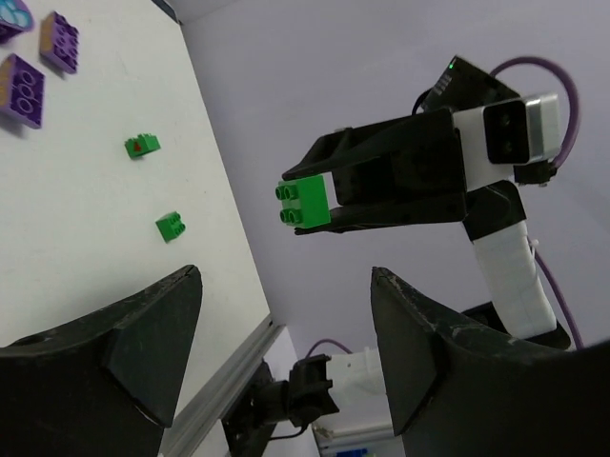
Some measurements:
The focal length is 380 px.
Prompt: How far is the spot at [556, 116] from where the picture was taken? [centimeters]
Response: Roughly 23 cm.

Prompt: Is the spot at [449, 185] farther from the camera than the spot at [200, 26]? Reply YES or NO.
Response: NO.

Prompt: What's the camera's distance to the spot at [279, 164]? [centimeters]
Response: Roughly 86 cm.

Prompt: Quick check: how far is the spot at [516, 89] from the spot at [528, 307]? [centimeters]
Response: Roughly 51 cm.

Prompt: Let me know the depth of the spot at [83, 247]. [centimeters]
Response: Roughly 38 cm.

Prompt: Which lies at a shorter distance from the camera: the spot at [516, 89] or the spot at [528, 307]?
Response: The spot at [528, 307].

